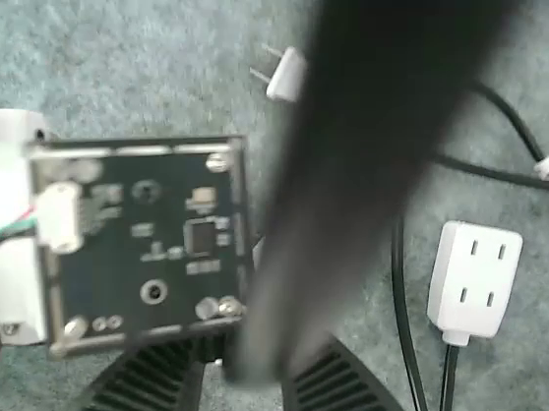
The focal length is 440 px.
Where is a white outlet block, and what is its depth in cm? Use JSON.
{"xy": [472, 278], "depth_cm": 19.6}
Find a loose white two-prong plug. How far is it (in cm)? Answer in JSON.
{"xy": [284, 72], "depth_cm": 20.1}
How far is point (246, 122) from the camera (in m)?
0.216
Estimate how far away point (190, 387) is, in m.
0.094
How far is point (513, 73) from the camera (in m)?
0.221
